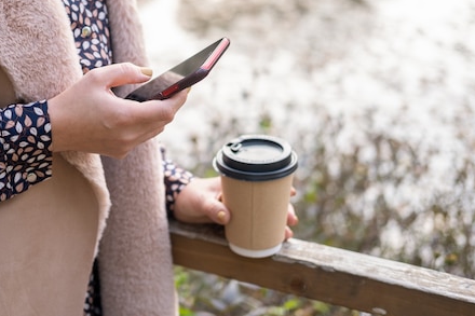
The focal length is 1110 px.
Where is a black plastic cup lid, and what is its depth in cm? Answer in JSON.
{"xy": [256, 159], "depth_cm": 122.4}
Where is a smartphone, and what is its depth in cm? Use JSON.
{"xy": [181, 73], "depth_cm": 114.0}
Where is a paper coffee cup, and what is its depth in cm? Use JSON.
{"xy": [256, 192], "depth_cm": 121.1}
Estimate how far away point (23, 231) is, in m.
1.152
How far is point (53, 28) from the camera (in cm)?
112.5
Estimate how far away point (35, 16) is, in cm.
111.8
